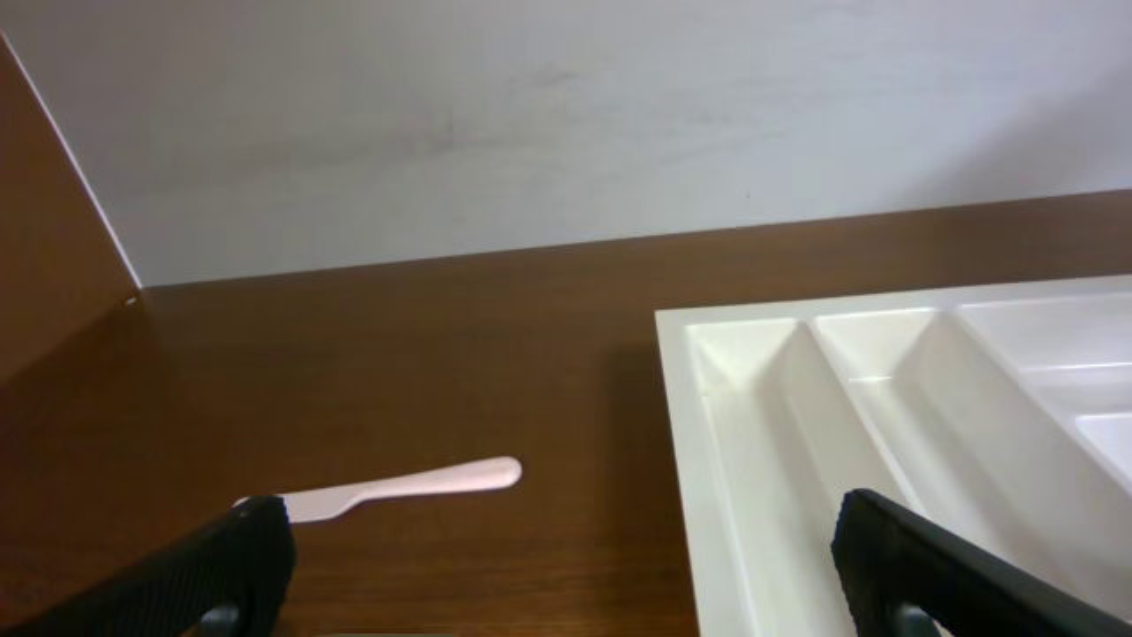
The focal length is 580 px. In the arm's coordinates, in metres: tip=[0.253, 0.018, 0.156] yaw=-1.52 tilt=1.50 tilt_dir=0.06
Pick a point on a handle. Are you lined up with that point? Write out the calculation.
Handle: pixel (485, 475)
Spot straight below the gripper: below the picture
Gap right in the picture ≈ -0.068 m
Gap up in the picture ≈ 0.177 m
Picture right, in the arm's axes = (cos(yaw), sin(yaw)) = (cos(-1.52), sin(-1.52)) = (0.051, -0.999)
Picture up, in the arm's axes = (-sin(yaw), cos(yaw)) = (0.999, 0.051)
Move = gap right × picture right + gap up × picture up = -0.068 × (0.051, -0.999) + 0.177 × (0.999, 0.051) = (0.173, 0.077) m
Goal = tip + move = (0.253, 0.018) + (0.173, 0.077) = (0.426, 0.095) m
Distance to move = √(0.173² + 0.077²) = 0.189 m
Lined up (within 0.02 m)? 0.189 ≥ 0.02, so no
